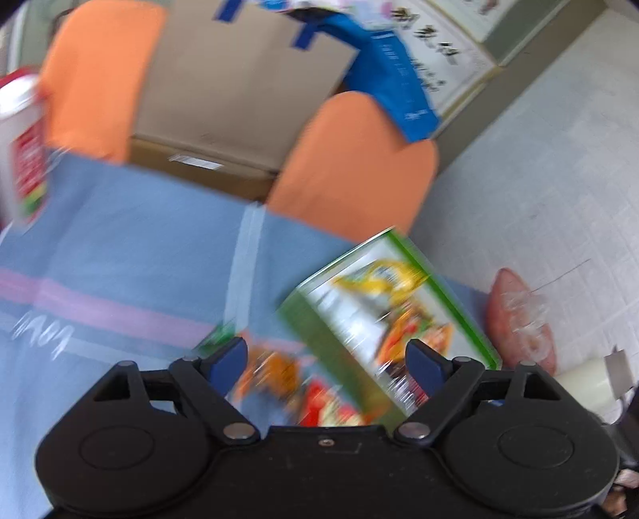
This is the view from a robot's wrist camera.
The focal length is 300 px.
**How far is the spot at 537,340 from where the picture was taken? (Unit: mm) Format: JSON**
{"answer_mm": 454}

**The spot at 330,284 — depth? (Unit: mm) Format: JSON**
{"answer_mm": 352}

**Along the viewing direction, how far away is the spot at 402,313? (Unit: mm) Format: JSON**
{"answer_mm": 334}

